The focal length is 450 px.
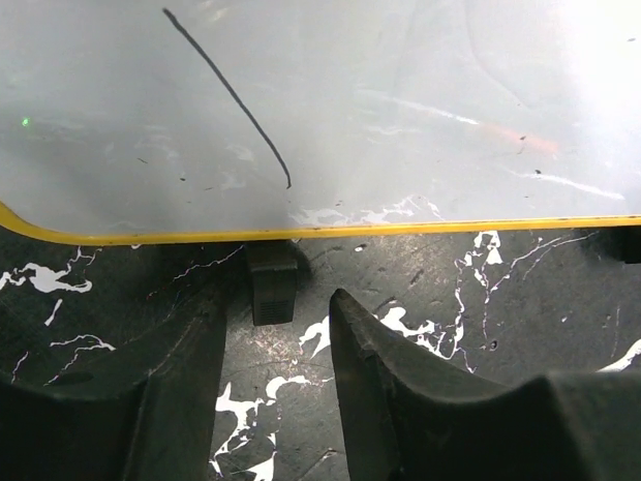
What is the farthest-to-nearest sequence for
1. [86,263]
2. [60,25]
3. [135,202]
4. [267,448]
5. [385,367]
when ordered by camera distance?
[267,448] > [86,263] > [135,202] > [385,367] > [60,25]

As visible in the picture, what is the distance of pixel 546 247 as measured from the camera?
0.595 ft

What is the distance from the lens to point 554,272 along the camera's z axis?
0.185m

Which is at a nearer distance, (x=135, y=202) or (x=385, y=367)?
(x=385, y=367)

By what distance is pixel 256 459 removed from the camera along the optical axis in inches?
7.10

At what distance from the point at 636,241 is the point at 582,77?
12.9cm

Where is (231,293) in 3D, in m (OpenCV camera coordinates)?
(-0.033, 0.019, 0.162)

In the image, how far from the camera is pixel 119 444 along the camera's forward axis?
0.052m

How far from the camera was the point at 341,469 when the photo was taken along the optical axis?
18.9 centimetres

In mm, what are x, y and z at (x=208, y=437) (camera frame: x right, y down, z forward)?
(-29, 51, 112)

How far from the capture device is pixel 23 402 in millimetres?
38

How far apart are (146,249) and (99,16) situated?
0.335 feet

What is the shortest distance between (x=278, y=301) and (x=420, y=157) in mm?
62

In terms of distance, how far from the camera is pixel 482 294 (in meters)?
0.181

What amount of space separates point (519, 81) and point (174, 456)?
90 millimetres

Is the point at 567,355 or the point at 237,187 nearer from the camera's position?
the point at 237,187

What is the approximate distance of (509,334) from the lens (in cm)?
18.8

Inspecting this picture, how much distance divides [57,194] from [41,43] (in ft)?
0.146

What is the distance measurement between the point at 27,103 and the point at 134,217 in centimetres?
4.3

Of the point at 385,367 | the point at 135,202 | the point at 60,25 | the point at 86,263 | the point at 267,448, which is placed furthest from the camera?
the point at 267,448

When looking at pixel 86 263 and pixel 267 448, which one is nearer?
pixel 86 263

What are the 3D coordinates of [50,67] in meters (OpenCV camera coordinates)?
(-0.042, -0.027, 0.066)

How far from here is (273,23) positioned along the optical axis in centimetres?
6.4
